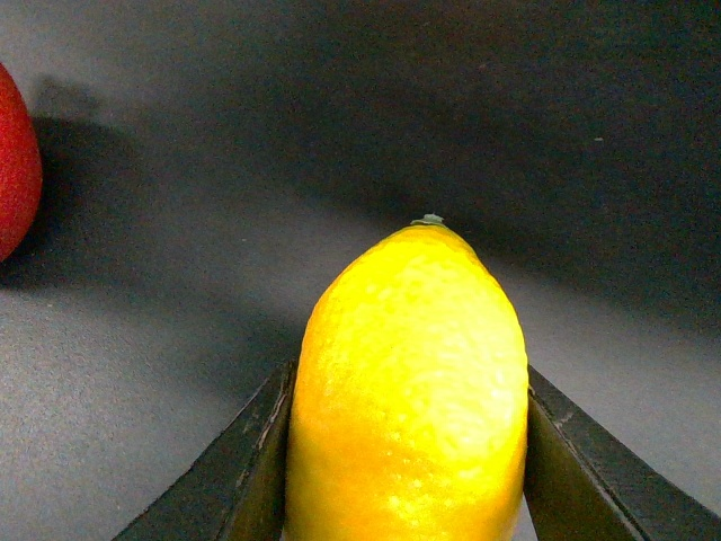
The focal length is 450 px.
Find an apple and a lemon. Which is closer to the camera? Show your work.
Apple: pixel (12, 157), depth ≈ 12.4 cm
Lemon: pixel (407, 383), depth ≈ 7.2 cm
Comparison: 7.2 < 12.4
Answer: lemon
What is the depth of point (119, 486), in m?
0.145
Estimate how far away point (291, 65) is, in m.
0.177
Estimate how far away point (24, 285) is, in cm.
15.5
